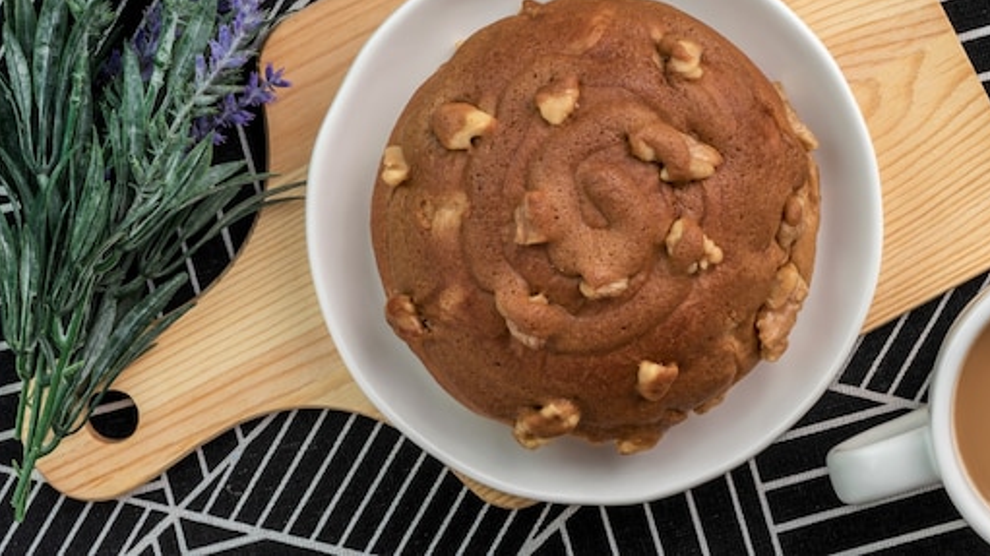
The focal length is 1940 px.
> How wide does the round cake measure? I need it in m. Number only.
0.133
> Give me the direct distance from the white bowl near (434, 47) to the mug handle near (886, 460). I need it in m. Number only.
0.197
